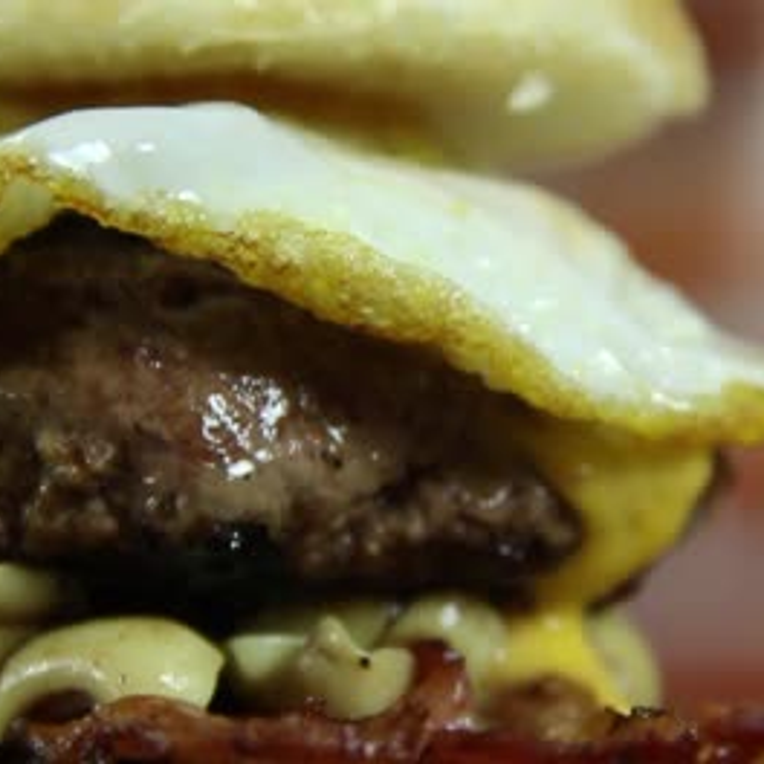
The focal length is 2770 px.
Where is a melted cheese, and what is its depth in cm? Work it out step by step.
Position in the image: (612, 545)
Endpoints: (551, 672), (635, 438)
Size in the image = sqrt((635 - 551)^2 + (672 - 438)^2) = 249 px
Physical size ≈ 2.1 cm
Depth = focal length * physical size / size in the image = 2770 * 2.1 / 249 = 23.4 cm
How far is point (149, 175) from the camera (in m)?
0.205
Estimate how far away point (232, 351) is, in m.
0.213
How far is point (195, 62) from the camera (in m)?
0.220
